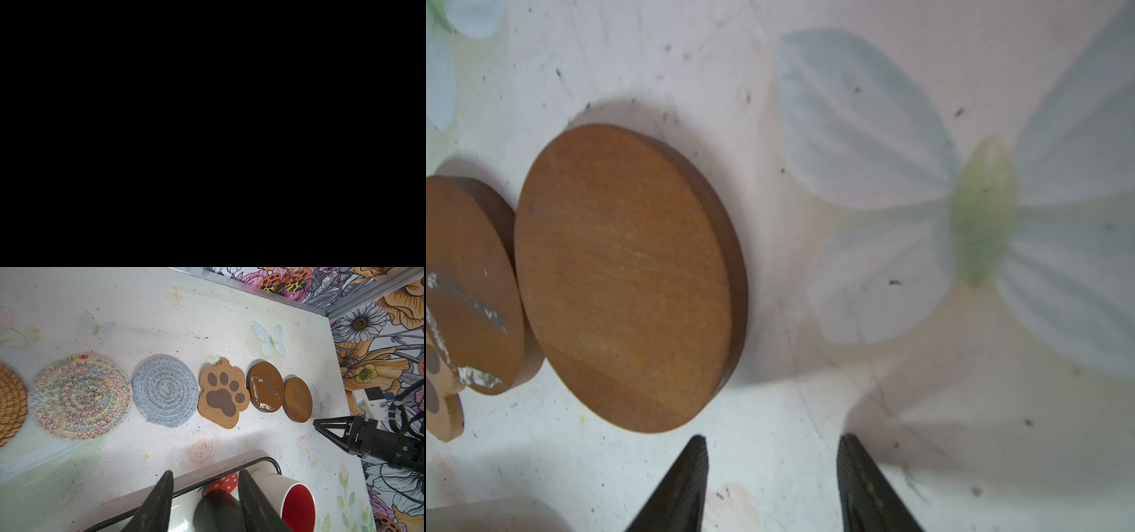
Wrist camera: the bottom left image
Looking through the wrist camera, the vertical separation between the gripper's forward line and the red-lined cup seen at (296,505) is 18.5cm down.
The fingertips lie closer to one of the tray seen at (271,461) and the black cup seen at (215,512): the black cup.
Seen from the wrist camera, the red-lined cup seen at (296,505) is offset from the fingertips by 15.5cm to the right.
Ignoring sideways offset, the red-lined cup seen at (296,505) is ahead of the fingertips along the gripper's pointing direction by 8.4cm.
